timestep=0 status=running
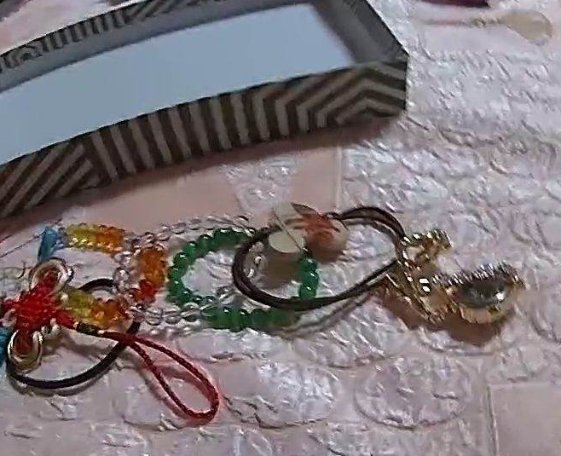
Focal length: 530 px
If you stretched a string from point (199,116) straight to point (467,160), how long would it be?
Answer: 14.1 cm.
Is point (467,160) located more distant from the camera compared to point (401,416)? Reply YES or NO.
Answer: YES.
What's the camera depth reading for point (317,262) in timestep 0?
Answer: 22.4 cm.
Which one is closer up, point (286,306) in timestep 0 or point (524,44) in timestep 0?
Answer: Point (286,306) in timestep 0.
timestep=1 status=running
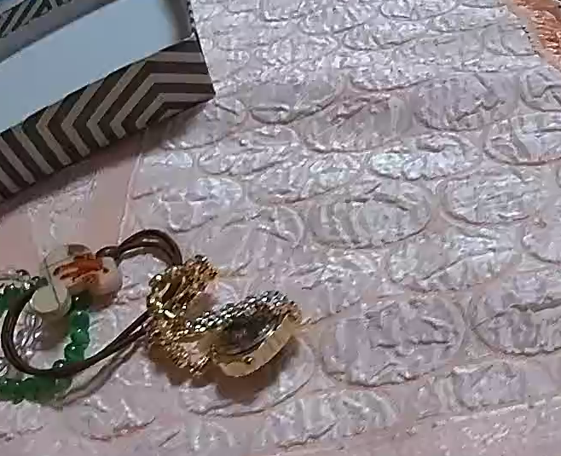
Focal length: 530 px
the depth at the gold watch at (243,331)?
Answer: 15.7 cm.
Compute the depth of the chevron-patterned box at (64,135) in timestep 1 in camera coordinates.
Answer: 23.9 cm.
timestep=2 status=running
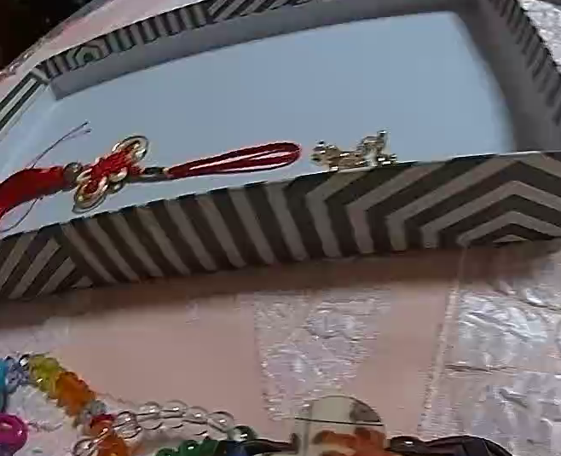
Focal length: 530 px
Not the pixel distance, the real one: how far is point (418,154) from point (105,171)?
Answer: 15.2 cm.
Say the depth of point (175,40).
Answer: 35.8 cm.
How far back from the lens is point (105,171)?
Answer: 25.6 cm.
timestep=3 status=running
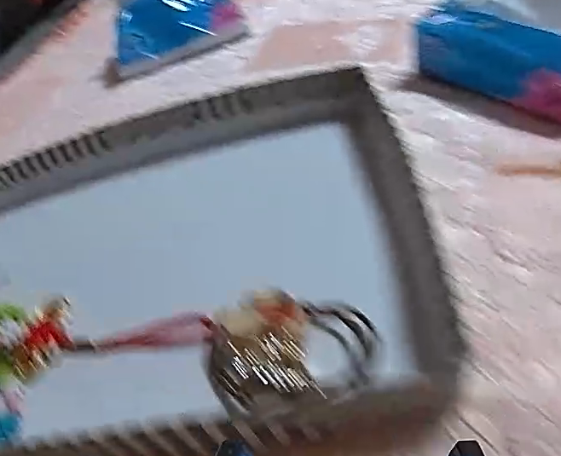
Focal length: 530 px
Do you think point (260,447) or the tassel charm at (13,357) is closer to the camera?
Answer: Point (260,447).
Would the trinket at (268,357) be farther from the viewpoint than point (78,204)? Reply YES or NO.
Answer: NO.
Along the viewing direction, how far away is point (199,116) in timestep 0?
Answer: 27.3 cm.
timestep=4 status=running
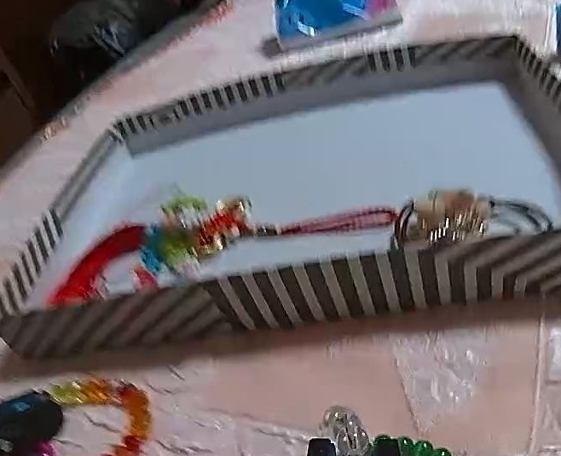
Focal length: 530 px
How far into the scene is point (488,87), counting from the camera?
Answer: 35.3 cm.
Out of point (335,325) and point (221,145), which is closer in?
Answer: Point (335,325).
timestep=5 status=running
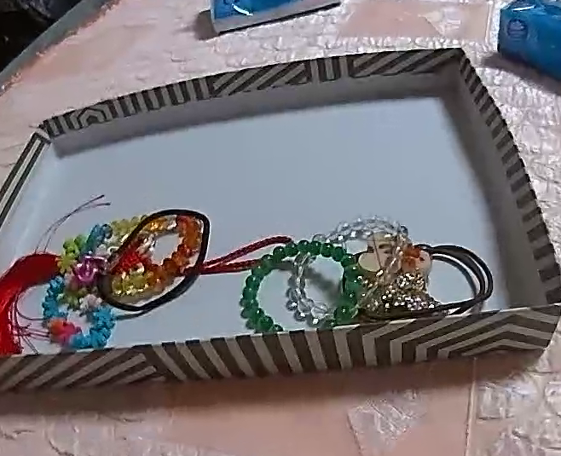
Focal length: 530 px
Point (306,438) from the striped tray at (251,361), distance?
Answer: 4.1 cm.
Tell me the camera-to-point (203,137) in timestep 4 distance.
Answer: 42.3 cm.
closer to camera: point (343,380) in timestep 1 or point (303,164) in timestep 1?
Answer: Point (343,380) in timestep 1.
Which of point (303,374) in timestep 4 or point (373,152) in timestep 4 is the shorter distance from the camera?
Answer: Point (303,374) in timestep 4.
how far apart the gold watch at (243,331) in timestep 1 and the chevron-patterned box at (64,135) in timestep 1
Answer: 14.7 cm.
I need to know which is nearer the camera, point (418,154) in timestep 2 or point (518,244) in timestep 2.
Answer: Point (518,244) in timestep 2.
